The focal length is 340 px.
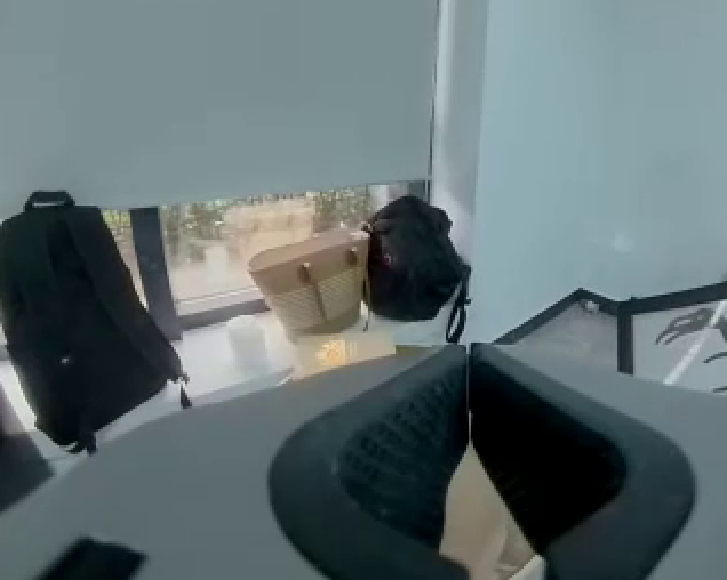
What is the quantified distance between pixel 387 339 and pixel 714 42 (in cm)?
191.4

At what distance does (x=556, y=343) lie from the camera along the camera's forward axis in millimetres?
1583

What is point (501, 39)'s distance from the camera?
868mm

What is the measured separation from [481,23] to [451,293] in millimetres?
910

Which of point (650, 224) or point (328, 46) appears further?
point (650, 224)

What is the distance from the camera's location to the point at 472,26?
87.4 centimetres

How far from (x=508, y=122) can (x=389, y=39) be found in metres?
0.51

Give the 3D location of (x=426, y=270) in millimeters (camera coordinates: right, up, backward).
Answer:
(175, 51, -990)

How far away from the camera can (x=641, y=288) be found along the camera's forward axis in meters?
1.56

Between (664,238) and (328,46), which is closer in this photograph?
(328,46)

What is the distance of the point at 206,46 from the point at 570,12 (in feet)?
4.55

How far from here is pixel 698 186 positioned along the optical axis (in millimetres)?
1116

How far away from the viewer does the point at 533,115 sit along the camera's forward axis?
1076 mm

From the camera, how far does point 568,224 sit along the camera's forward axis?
1.47 metres

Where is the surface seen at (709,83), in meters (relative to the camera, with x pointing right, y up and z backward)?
(1.569, 0.857, -0.869)

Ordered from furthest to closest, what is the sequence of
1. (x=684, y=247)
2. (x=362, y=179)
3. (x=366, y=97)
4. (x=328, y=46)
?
(x=684, y=247), (x=362, y=179), (x=366, y=97), (x=328, y=46)

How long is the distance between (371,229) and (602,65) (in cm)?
141.5

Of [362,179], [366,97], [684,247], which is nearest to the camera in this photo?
[366,97]

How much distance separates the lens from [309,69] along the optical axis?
0.90m

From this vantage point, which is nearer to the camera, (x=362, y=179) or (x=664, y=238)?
(x=362, y=179)

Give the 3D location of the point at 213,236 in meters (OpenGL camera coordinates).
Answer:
(-0.487, 0.153, -1.142)

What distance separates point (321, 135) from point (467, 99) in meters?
0.50

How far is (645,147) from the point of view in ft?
4.15
